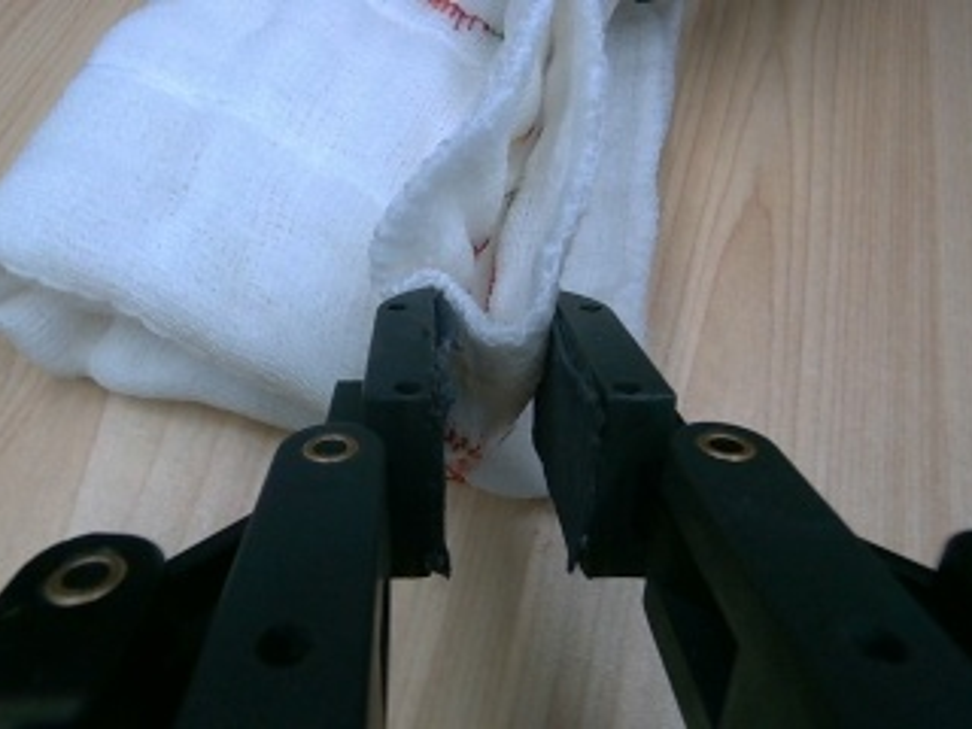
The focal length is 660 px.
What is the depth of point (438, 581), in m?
0.118
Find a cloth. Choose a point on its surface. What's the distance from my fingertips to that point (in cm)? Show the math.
Where the fingertips would meet: at (502, 376), depth: about 11.2 cm
Cloth: at (293, 159), depth: about 12.3 cm
Forward = object depth - fingertip depth = 12.3 - 11.2 = 1.1 cm
Right of the fingertips: about -3.8 cm
Down from the fingertips: about -4.0 cm
Straight-line distance = sqrt(forward^2 + right^2 + down^2) = sqrt(1.1^2 + (-3.8)^2 + (-4.0)^2) = 5.6 cm
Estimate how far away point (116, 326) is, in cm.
12.8
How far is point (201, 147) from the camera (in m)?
0.122
